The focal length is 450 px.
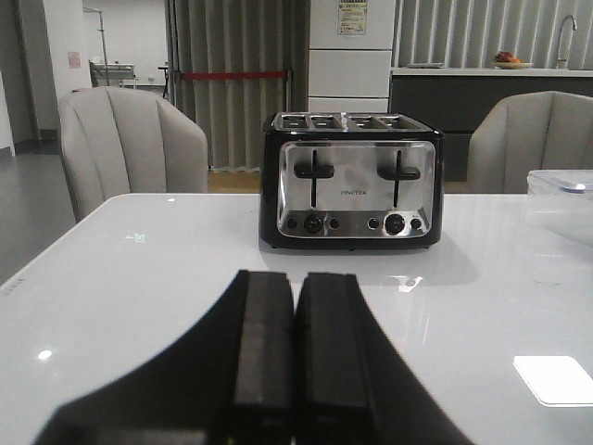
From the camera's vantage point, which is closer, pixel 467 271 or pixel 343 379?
pixel 343 379

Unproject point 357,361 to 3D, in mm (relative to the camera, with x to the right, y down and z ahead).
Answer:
(11, 29, 82)

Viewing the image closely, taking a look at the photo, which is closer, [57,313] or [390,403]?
[390,403]

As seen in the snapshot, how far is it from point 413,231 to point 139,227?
0.436 meters

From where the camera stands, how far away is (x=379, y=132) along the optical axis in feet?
2.013

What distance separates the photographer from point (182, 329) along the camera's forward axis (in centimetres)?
47.0

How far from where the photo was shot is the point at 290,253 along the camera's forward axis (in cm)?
65.2

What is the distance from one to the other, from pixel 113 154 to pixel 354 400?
1599 mm

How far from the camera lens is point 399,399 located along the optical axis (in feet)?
0.242

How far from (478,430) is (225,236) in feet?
1.502

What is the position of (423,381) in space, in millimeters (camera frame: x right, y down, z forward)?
(110, 156, 398)

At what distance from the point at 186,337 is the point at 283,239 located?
0.558 meters

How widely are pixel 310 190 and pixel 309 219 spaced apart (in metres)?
0.041

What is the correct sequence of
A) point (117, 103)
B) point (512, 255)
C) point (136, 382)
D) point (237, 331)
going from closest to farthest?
point (136, 382)
point (237, 331)
point (512, 255)
point (117, 103)

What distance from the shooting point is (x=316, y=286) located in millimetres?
108

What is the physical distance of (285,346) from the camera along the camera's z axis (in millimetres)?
88

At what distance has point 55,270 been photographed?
597 mm

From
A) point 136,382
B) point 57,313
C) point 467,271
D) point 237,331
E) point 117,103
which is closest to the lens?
point 136,382

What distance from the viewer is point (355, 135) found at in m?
0.610

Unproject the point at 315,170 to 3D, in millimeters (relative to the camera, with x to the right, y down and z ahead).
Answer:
(25, -43, 616)

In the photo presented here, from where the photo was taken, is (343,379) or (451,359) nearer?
(343,379)

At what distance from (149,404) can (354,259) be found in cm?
58.5

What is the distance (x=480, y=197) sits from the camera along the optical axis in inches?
36.33
